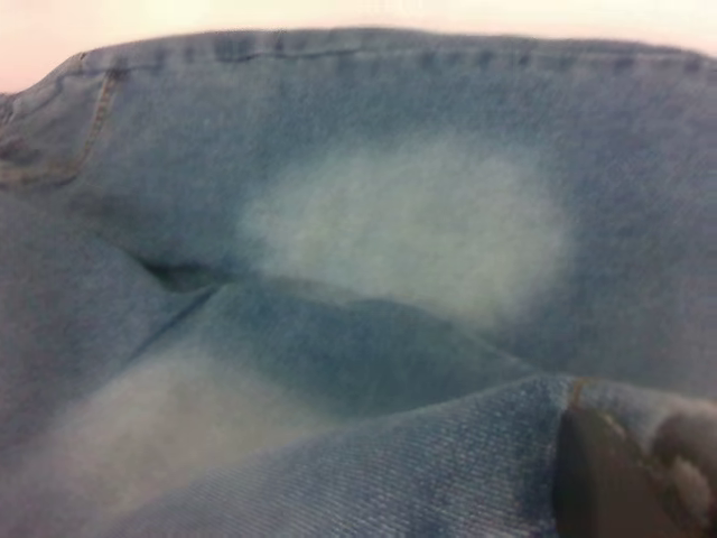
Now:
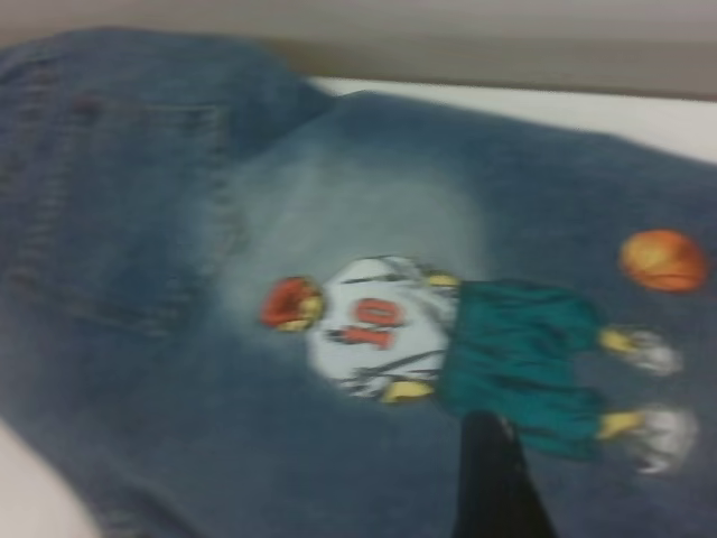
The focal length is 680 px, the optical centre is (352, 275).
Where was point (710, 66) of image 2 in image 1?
out of view
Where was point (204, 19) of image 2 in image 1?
out of view
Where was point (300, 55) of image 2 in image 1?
out of view
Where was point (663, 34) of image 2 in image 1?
out of view
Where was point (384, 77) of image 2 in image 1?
out of view
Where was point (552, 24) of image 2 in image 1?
out of view
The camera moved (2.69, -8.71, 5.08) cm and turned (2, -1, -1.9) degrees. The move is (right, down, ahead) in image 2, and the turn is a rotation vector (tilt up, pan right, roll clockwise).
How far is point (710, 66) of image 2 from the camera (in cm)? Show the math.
Same point in image 1: out of view, so can't triangulate
Estimated depth ≈ 32.6 cm
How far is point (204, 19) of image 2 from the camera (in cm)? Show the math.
Same point in image 1: out of view, so can't triangulate
Estimated depth ≈ 42.7 cm
